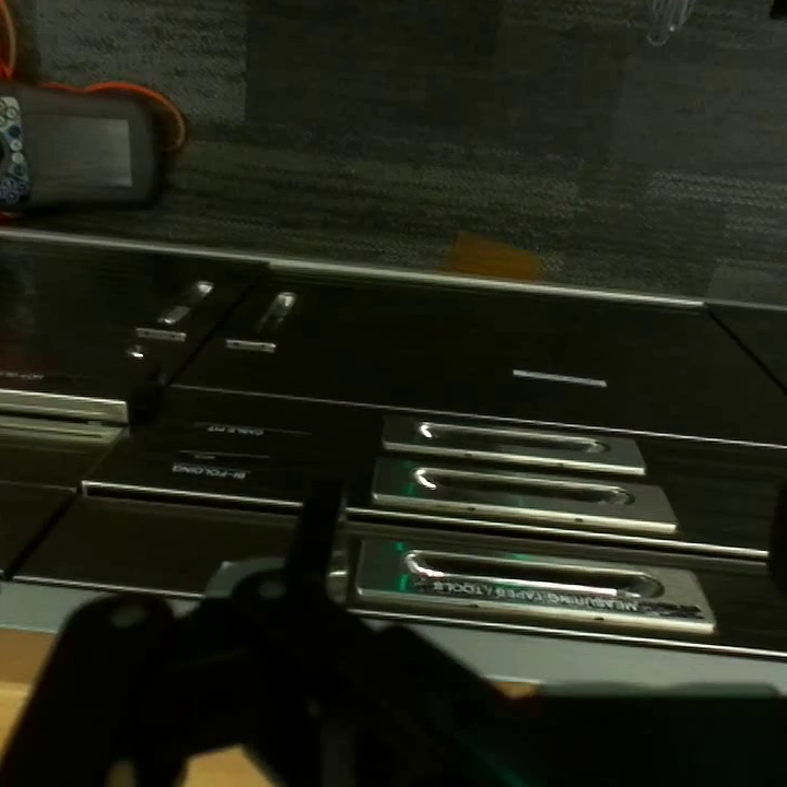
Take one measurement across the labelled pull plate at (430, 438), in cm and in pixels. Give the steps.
Real size ~ 19.7 cm
Edges: (383, 433), (641, 458)
Size in the image = sqrt((641 - 383)**2 + (458 - 433)**2) = 259 px
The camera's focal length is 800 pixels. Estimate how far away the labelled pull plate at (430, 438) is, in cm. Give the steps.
Depth = focal length * real size / size in the image = 800 * 19.7 / 259 = 60.8 cm
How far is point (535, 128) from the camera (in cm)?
112.3
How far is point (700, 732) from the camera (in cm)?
9.0
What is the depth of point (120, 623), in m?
0.104
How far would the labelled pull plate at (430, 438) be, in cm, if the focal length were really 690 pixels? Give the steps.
Depth = focal length * real size / size in the image = 690 * 19.7 / 259 = 52.5 cm
